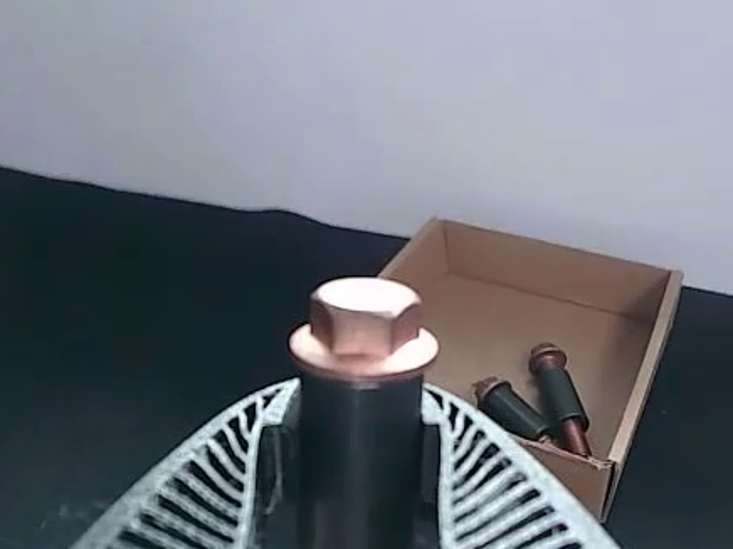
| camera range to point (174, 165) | 59.1 centimeters. |
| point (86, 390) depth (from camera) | 42.7 centimeters. |
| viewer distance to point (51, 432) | 40.2 centimeters. |
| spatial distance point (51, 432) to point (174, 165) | 25.2 centimeters. |
